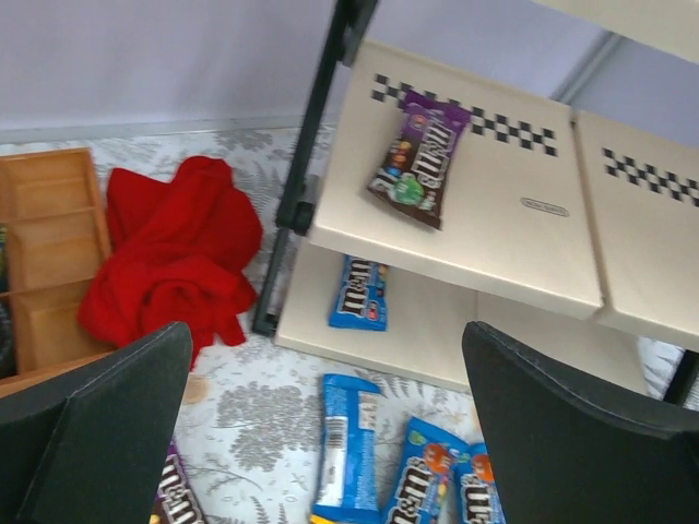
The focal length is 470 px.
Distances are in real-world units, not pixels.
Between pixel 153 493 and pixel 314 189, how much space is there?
0.30 m

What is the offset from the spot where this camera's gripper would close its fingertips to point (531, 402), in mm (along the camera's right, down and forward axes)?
(45, 9, -49)

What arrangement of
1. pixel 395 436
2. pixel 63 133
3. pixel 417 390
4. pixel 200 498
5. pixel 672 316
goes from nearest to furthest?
1. pixel 672 316
2. pixel 200 498
3. pixel 395 436
4. pixel 417 390
5. pixel 63 133

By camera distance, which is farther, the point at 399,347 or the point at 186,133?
the point at 186,133

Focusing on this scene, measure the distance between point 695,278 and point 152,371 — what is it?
1.469 ft

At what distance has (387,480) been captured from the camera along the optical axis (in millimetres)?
477

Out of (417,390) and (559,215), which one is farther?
(417,390)

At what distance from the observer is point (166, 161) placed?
0.61 m

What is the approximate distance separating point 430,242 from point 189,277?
8.72 inches

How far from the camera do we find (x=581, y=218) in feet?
1.33

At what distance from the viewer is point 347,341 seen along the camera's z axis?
1.698 feet

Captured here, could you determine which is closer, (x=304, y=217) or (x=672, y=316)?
(x=304, y=217)

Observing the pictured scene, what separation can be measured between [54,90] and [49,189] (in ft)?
0.41

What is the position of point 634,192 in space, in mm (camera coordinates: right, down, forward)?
(267, -65, 446)

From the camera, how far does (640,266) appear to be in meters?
0.39

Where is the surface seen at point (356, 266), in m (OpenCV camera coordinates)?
(0.008, 0.006, 0.545)

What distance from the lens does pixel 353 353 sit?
0.52 meters

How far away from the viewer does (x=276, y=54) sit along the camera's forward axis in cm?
61.8

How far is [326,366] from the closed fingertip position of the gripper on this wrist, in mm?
386

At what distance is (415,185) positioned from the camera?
0.36 metres

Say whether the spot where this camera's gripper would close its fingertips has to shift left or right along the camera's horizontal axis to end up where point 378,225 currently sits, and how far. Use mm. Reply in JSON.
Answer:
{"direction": "right", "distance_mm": 27}

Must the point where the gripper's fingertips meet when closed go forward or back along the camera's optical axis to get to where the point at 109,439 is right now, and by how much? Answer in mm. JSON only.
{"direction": "back", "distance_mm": 58}

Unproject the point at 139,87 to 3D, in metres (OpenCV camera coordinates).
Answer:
(-0.271, -0.224, 0.594)

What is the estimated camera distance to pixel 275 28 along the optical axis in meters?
0.59

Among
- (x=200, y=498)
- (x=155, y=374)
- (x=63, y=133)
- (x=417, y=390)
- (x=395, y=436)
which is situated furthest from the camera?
(x=63, y=133)

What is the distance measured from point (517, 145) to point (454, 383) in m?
0.27

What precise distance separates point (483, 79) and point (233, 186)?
324 mm
